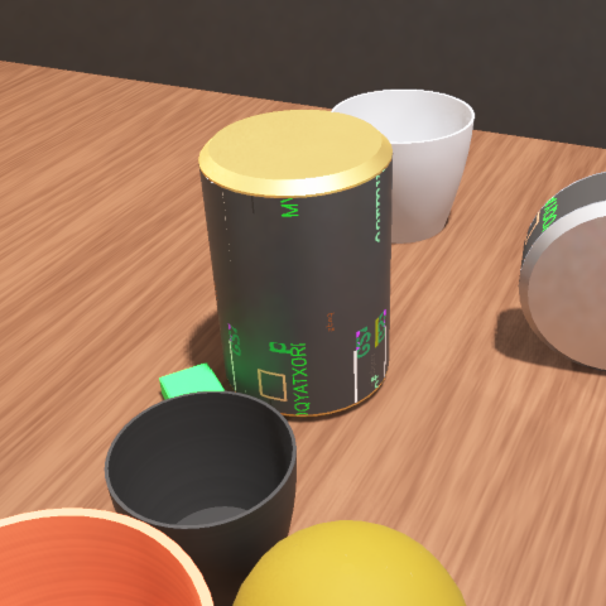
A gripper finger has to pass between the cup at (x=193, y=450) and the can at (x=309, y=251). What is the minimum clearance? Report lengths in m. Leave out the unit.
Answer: 0.05
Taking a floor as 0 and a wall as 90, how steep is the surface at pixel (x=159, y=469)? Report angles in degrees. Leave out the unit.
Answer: 80
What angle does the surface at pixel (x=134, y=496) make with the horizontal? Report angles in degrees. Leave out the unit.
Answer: 81
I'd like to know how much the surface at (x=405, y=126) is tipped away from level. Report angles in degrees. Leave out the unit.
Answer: 82
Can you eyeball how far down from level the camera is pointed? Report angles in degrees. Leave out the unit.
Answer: 34
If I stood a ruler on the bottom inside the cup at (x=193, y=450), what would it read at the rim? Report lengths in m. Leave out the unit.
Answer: 0.05
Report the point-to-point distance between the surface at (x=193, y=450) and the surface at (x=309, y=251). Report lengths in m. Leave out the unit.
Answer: 0.08
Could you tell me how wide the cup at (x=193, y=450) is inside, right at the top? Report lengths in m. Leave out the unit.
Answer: 0.06
